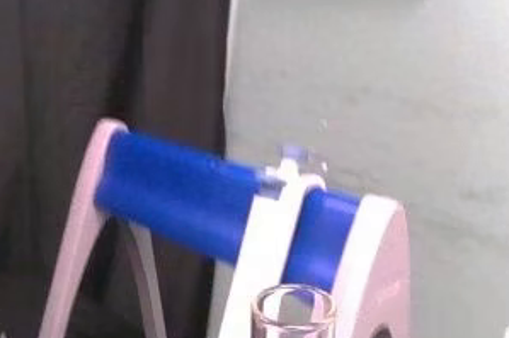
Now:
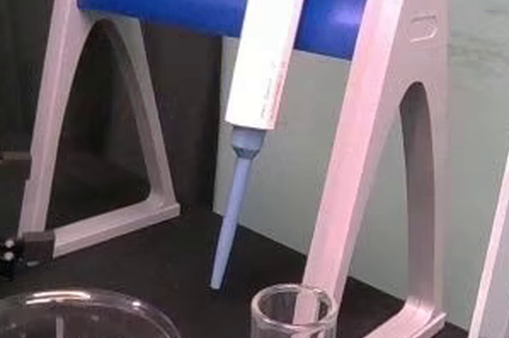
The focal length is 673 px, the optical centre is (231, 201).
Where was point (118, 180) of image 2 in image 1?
[116, 332]
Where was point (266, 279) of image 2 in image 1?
out of view
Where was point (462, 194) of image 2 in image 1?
out of view
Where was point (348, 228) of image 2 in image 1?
out of view
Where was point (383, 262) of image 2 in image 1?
out of view
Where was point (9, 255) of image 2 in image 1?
out of view
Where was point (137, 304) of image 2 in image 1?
out of view
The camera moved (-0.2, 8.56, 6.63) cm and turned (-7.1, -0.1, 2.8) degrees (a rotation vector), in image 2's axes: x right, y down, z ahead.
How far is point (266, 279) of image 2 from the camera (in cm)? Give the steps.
Match in image 1: out of view, so can't triangulate
Depth ~ 55.4 cm
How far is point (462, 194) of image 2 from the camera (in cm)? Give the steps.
Match in image 1: out of view, so can't triangulate
Depth ~ 80.4 cm
